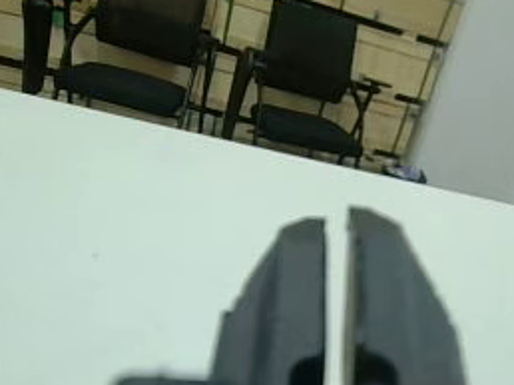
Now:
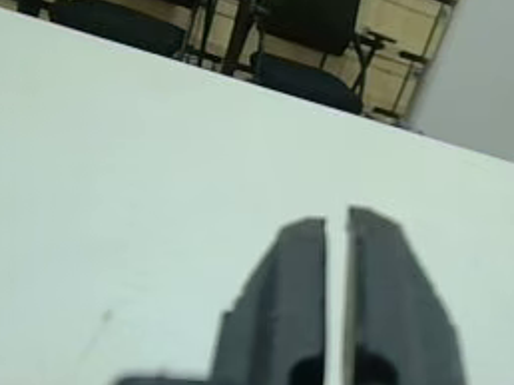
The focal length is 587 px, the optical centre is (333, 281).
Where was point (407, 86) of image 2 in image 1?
[405, 127]
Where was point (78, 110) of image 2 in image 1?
[81, 186]
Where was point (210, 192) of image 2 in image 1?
[215, 262]
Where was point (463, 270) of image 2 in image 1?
[476, 326]
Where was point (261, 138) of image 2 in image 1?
[264, 200]
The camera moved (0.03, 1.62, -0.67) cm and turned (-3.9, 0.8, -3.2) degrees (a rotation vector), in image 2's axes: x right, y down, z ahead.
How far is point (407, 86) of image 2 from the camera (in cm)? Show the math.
In image 1: (405, 127)
Lens distortion: small
With the camera's turn undone = (405, 127) rotated by (3.9, -0.8, 3.2) degrees = (408, 88)
Disparity in y = 88 − 86 = 2 px, too small to triangulate
Depth by eye ≈ 335.8 cm
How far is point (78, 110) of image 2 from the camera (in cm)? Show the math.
In image 1: (81, 186)
Lens distortion: small
With the camera's turn undone = (81, 186) rotated by (3.9, -0.8, 3.2) degrees = (74, 129)
Disparity in y = 129 − 110 = 19 px
Pixels from centre = 129 − 281 = -152 px
Depth = (focal length × move down − pixels from centre × move ahead) ÷ disparity = (587 × 1.62 − (-152) × (-0.67)) ÷ 19 = (950.94 − 101.84) ÷ 19 = 849.1 ÷ 19 = 44.7 cm
